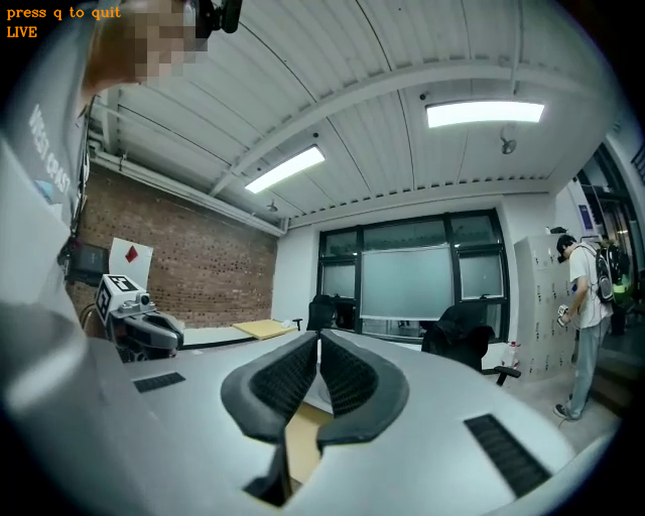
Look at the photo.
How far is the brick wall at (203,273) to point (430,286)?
13.5 feet
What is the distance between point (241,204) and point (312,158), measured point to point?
7.9 feet
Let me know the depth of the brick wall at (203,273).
7.8 feet
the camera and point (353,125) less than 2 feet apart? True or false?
False
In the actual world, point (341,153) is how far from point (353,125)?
1.5 feet
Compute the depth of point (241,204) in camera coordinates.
10.3 feet
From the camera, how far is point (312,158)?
4.7 feet
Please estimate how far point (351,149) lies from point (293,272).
9.0 feet
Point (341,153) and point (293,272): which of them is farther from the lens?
Point (293,272)
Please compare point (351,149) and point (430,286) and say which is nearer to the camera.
Point (351,149)
